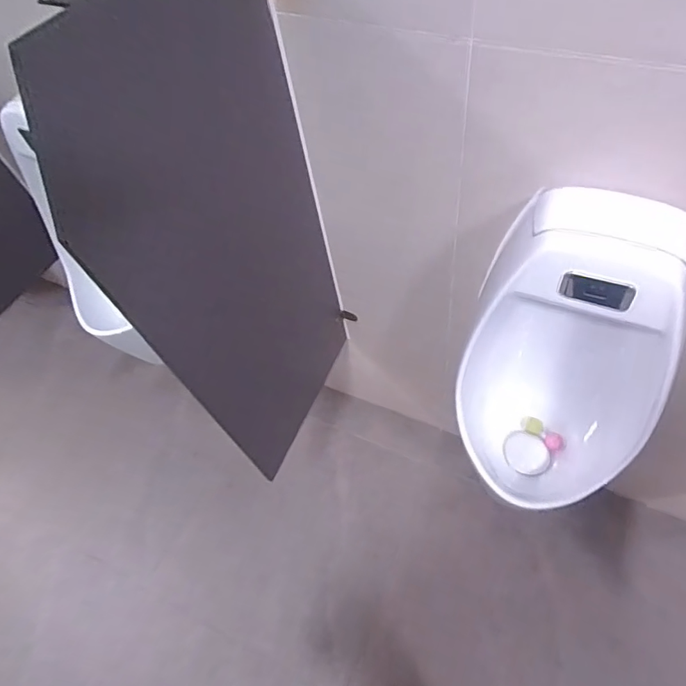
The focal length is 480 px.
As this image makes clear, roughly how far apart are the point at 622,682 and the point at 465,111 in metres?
1.391

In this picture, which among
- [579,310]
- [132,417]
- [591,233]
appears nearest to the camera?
[591,233]

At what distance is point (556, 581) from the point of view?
1286mm

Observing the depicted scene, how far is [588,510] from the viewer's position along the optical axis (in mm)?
1314

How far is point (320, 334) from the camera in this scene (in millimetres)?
1153

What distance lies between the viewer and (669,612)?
1.251 meters

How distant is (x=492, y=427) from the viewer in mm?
1031

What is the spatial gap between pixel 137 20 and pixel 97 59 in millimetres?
65

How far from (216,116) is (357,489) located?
119.4 centimetres

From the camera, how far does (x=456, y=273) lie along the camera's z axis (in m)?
0.881

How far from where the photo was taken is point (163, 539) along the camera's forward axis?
1638mm

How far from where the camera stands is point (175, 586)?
156.8 centimetres

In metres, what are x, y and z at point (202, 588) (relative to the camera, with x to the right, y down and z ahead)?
(-0.407, 0.714, 1.539)

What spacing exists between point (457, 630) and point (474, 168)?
1203mm

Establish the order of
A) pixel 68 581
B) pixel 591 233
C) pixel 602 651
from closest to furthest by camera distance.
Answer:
pixel 591 233 → pixel 602 651 → pixel 68 581

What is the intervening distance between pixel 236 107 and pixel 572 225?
1.565 ft

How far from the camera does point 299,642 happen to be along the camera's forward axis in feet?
4.414

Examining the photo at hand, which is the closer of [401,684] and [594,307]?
[594,307]

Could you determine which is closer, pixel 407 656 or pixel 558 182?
pixel 558 182

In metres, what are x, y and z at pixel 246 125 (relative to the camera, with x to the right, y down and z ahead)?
(-0.137, -0.314, 0.684)

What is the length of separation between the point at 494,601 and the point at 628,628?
13.27 inches

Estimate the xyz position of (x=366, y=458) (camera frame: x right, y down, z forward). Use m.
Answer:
(0.079, 0.356, 1.563)
